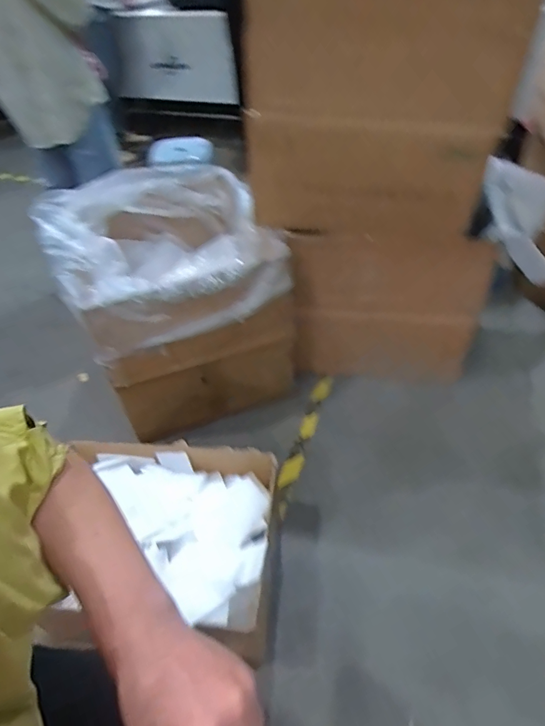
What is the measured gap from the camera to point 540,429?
4.431ft

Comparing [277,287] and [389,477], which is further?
[389,477]

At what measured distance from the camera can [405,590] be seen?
1.106 m

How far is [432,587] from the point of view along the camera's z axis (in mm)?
1102

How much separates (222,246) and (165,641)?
129.0cm

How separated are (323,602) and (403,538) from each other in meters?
0.265

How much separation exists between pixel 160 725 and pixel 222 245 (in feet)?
4.389

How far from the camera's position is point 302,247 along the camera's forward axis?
1237mm

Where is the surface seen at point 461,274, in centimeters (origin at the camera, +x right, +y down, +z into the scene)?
(53.6, -25.1, 127.4)

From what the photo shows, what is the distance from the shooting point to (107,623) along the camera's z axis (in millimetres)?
267

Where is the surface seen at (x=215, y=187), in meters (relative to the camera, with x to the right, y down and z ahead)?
(-0.189, -0.585, 1.500)

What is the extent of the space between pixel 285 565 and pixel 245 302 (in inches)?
27.03

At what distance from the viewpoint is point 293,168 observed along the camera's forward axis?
1.132 m

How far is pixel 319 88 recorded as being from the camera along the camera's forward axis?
0.982 m

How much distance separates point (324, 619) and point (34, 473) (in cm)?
98.2

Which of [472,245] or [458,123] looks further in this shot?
[472,245]

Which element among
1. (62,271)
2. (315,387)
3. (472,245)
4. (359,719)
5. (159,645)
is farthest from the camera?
(315,387)

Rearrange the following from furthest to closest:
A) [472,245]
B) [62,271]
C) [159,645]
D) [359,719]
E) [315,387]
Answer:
1. [315,387]
2. [472,245]
3. [62,271]
4. [359,719]
5. [159,645]

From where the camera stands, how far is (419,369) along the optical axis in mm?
1445

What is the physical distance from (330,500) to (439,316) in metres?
0.636

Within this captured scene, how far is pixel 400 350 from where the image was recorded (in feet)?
4.677

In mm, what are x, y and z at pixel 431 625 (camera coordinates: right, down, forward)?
(374, 617, 1055)
